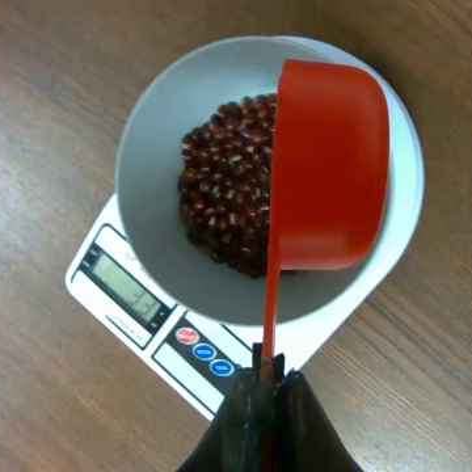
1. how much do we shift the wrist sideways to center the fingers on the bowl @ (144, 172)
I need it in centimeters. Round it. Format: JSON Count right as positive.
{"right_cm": -6}
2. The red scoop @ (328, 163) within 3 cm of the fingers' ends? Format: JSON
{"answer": false}
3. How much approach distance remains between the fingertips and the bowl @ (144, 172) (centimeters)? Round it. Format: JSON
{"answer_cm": 12}
